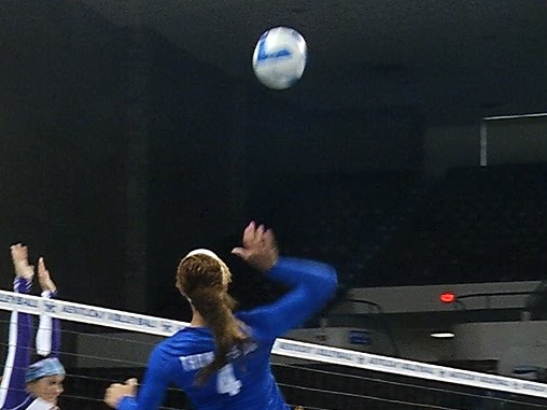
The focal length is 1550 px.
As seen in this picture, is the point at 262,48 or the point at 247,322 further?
the point at 262,48

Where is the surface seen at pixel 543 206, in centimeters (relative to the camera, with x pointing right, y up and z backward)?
(446, -2, -2563)

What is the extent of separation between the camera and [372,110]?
27.1 metres

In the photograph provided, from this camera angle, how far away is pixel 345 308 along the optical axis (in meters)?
23.9

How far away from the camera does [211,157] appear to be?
25178 millimetres

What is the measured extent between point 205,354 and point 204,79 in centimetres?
2003

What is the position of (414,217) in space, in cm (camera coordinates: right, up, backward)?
(238, -22, -2629)

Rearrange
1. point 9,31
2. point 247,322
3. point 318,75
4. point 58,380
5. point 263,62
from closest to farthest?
point 247,322 < point 58,380 < point 263,62 < point 9,31 < point 318,75

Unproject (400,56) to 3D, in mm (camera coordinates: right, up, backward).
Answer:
(1927, 2259, -23736)

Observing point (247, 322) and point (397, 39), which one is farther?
point (397, 39)

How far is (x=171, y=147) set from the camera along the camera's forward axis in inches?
951

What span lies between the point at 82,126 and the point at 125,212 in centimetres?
163

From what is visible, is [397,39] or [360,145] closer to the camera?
[397,39]

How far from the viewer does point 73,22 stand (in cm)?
2195

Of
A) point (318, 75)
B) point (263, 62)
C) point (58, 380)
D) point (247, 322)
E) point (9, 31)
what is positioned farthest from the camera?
point (318, 75)

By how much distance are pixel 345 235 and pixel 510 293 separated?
13.0ft

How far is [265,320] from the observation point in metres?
4.90

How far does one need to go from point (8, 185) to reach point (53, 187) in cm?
101

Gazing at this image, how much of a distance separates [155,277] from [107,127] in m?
2.44

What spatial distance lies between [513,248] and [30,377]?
62.0 ft

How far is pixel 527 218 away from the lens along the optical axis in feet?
83.3

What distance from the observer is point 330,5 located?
21.1 m

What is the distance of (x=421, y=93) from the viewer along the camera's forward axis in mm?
26070
